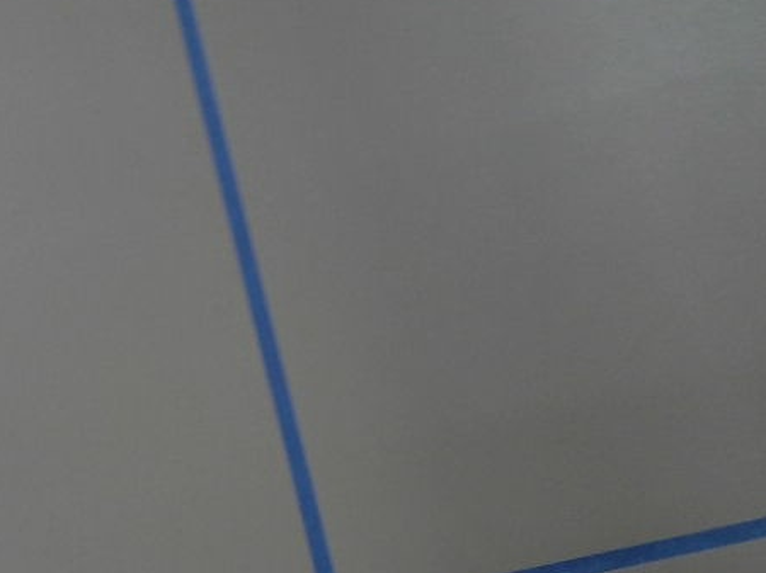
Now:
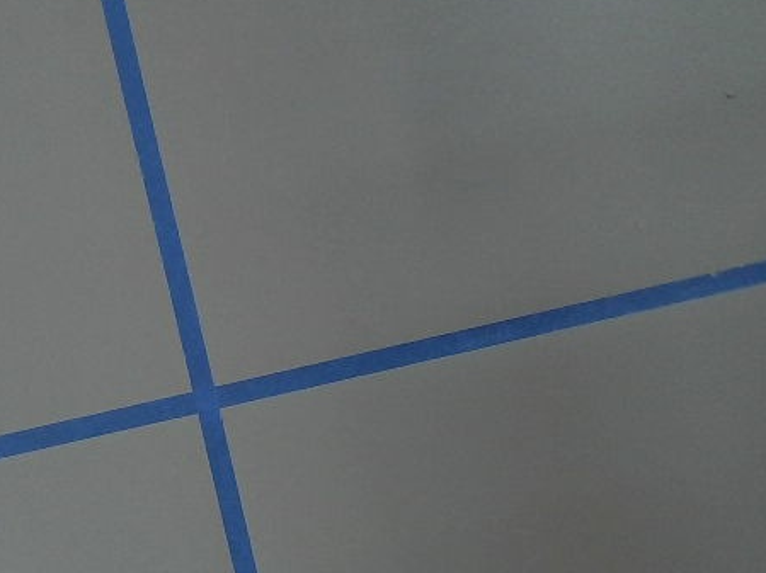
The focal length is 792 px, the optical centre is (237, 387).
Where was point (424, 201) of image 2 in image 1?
[521, 451]
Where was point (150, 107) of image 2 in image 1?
[290, 375]
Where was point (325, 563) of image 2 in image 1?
out of view
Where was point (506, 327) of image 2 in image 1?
[598, 559]
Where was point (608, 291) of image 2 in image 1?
[688, 529]
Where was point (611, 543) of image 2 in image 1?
out of view
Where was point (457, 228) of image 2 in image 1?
[550, 474]
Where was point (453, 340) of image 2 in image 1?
[551, 571]
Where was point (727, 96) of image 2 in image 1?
out of view
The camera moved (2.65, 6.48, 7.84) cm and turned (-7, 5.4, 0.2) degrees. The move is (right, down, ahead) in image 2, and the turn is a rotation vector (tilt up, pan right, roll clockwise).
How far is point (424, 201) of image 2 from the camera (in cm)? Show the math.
Same point in image 1: (521, 451)
Lens distortion: small
Without the rotation = (521, 451) rotated by (7, -5.4, -0.2) degrees = (439, 353)
Shift in y = 353 - 201 = 152 px
Pixels from centre = 353 - 387 = -34 px
Depth = (focal length * move down - pixels from centre * move ahead) / shift = (792 * 6.48 - (-34) * 7.84) / 152 = (5132.16 - (-266.56)) / 152 = 5398.72 / 152 = 35.5 cm
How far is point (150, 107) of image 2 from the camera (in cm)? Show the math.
Same point in image 1: (290, 375)
Lens distortion: small
Without the rotation = (290, 375) rotated by (7, -5.4, -0.2) degrees = (215, 278)
Shift in y = 278 - 107 = 171 px
Pixels from centre = 278 - 387 = -109 px
Depth = (focal length * move down - pixels from centre * move ahead) / shift = (792 * 6.48 - (-109) * 7.84) / 171 = (5132.16 - (-854.56)) / 171 = 5986.72 / 171 = 35.0 cm
